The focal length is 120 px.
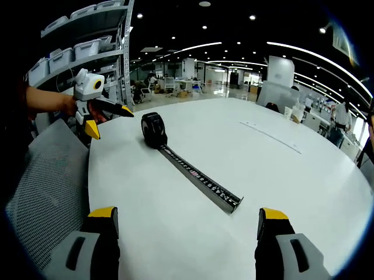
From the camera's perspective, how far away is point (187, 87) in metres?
4.32

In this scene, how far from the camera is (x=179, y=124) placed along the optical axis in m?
0.45

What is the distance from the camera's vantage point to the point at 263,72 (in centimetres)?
395.7

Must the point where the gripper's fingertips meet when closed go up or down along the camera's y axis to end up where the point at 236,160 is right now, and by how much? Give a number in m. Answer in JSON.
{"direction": "up", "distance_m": 0.033}

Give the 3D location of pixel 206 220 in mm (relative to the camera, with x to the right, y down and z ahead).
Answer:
(27, 109, 166)

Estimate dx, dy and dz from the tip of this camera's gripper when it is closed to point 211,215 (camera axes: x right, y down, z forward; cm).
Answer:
(3.1, 4.3, 4.7)

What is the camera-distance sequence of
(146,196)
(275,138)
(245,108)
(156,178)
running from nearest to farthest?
(146,196) → (156,178) → (275,138) → (245,108)

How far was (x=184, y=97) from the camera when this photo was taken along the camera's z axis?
13.520 ft

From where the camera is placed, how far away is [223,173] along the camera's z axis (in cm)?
25.0

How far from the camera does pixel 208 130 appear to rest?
0.41m

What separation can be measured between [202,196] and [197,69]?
6.05 meters

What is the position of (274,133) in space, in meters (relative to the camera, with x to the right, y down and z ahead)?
(0.362, -0.066, 0.427)

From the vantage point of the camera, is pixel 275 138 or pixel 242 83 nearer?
pixel 275 138

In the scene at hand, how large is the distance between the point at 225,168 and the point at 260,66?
624.5 centimetres

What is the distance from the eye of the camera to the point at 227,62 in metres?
4.66

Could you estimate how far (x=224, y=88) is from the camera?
15.550 ft

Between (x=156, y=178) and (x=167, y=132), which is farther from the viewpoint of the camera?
(x=167, y=132)

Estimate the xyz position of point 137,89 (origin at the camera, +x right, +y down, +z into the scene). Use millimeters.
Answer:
(-1847, -2147, 3835)

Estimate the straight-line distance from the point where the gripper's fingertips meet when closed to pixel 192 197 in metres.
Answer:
0.08

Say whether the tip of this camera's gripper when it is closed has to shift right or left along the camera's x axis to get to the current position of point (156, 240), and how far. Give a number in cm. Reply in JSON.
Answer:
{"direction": "left", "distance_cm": 4.9}

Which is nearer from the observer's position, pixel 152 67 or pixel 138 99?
pixel 138 99

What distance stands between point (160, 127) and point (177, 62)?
6028 mm

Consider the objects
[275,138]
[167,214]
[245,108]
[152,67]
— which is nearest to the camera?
[167,214]

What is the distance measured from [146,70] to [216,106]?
5630 millimetres

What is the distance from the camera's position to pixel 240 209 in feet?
0.58

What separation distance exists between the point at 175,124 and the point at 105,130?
0.31 meters

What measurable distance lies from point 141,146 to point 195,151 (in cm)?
15.3
